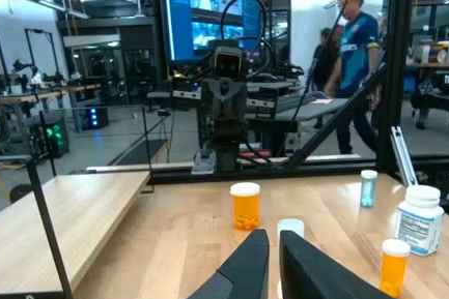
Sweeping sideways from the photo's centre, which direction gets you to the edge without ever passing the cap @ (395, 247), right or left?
Left

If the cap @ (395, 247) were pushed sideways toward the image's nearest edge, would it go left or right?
Right

